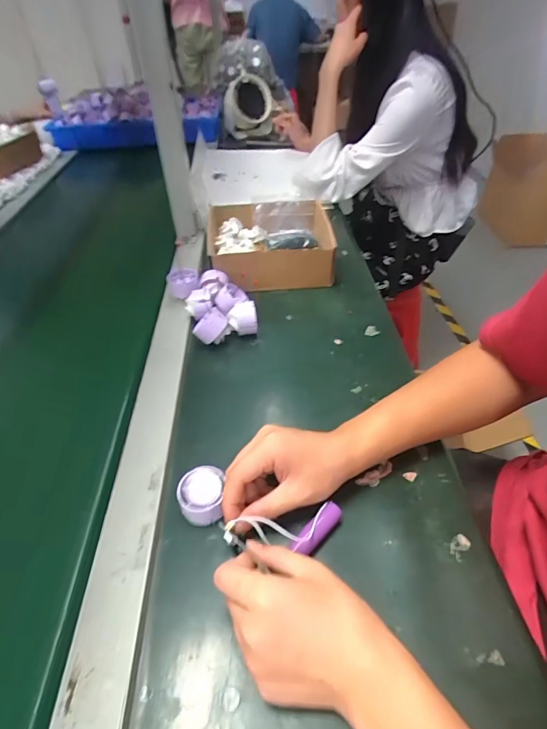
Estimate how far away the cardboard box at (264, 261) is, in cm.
74.1
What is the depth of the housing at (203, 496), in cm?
39.4
